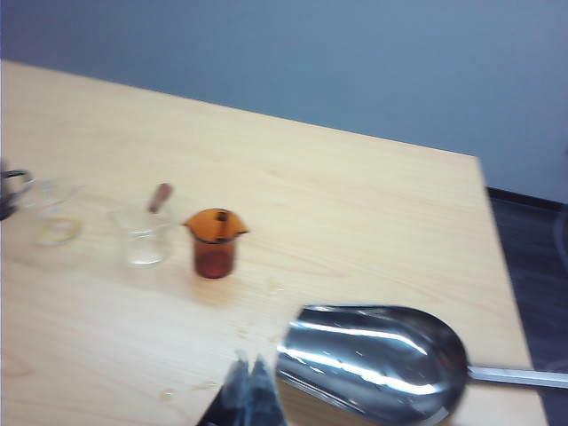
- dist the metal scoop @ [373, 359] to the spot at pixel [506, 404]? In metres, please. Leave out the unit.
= 0.14
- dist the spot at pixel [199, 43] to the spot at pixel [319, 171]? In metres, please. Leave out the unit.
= 1.12
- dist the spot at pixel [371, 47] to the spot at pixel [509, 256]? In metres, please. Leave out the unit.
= 1.06
